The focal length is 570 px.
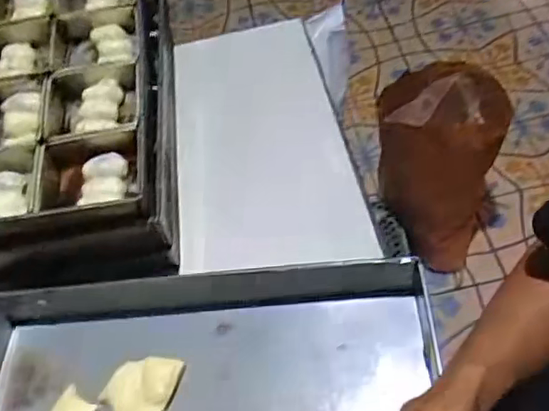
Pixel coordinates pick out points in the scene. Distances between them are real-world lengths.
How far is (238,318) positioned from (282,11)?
2.174 m

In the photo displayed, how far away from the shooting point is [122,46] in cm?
71.8

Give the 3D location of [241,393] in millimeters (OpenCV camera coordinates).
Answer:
(-34, 190, 585)

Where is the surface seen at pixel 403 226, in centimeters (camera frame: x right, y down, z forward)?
(34.6, 5.6, 152.9)

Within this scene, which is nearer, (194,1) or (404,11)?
(404,11)

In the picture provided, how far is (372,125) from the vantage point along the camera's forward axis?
1.866 metres

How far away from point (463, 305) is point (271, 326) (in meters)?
1.051

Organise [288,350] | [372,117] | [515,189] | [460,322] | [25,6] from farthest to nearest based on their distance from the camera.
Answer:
1. [372,117]
2. [515,189]
3. [460,322]
4. [25,6]
5. [288,350]

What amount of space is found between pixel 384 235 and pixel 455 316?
0.923ft

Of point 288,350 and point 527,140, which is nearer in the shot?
point 288,350

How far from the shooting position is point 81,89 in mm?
687

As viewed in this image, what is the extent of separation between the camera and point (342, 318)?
602 millimetres

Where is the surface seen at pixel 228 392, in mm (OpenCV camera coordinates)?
(-47, 189, 586)

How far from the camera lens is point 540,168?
66.81 inches

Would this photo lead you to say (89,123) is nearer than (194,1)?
Yes

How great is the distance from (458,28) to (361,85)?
43.1 centimetres

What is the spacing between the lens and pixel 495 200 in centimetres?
168.8

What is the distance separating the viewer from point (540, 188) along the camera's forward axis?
5.467 feet

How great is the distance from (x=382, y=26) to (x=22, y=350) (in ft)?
6.261

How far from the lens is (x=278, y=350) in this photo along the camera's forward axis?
1.967 feet

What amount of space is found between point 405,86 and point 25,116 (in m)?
0.910

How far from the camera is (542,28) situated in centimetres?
203.9

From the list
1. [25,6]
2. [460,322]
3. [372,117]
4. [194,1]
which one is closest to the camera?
[25,6]
